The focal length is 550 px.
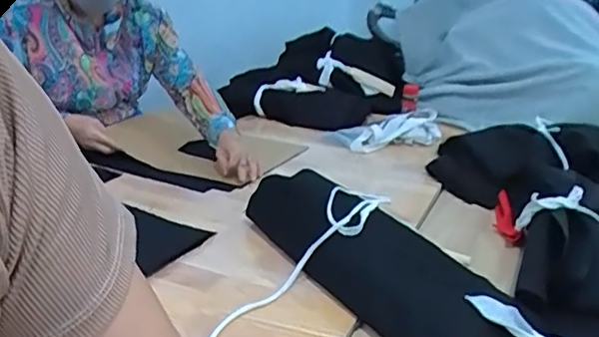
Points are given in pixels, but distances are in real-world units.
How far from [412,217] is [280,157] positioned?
43.9 centimetres

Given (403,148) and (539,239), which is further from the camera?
(403,148)

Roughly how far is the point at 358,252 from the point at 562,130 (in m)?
0.692

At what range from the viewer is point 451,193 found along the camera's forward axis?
3.585 feet

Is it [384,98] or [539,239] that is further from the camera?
[384,98]

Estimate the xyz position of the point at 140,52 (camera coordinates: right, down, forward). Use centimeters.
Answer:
(-35.7, -26.0, 124.3)

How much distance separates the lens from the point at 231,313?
28.22 inches

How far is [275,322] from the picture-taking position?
697mm

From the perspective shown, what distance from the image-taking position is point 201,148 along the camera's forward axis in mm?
1223

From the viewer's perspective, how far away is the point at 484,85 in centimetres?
152.1

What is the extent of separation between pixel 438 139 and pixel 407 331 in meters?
0.725

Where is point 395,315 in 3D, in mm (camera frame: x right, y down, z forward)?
(124, 190, 716)

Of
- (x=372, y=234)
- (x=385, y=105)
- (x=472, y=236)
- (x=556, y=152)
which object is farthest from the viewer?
(x=385, y=105)

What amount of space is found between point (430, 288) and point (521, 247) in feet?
0.929

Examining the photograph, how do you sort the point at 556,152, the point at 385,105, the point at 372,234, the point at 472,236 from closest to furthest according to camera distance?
the point at 372,234
the point at 472,236
the point at 556,152
the point at 385,105

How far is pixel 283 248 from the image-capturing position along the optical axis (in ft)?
2.847

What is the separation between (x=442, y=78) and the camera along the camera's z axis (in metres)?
1.732

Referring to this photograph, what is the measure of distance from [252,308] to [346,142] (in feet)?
2.194

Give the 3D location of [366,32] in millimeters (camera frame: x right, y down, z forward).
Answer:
(233, -471, 1917)

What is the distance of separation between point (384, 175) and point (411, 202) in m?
0.113

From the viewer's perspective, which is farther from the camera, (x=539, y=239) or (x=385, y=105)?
(x=385, y=105)

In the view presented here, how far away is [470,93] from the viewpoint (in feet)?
5.315

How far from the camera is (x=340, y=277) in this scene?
2.544ft
